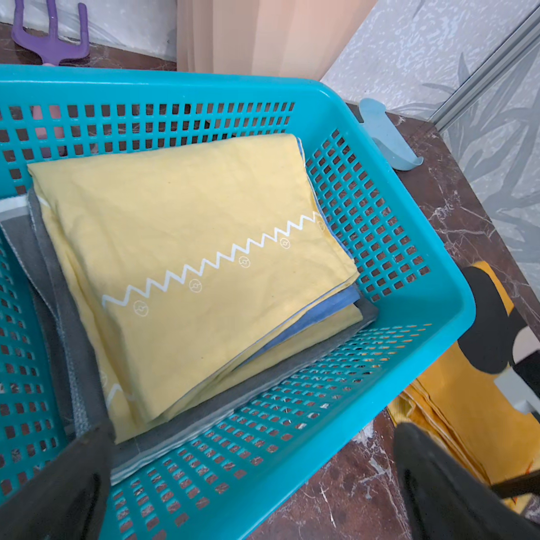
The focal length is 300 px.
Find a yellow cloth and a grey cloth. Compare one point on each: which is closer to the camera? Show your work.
Yellow cloth: pixel (149, 218), depth: about 23.4 cm
Grey cloth: pixel (146, 447), depth: about 19.3 cm
Comparison: 19.3 < 23.4
Closer to the camera: grey cloth
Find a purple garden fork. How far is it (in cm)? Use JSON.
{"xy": [53, 49], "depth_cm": 32.2}
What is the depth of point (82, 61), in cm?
34.0
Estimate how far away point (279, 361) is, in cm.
24.8
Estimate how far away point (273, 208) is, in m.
0.293
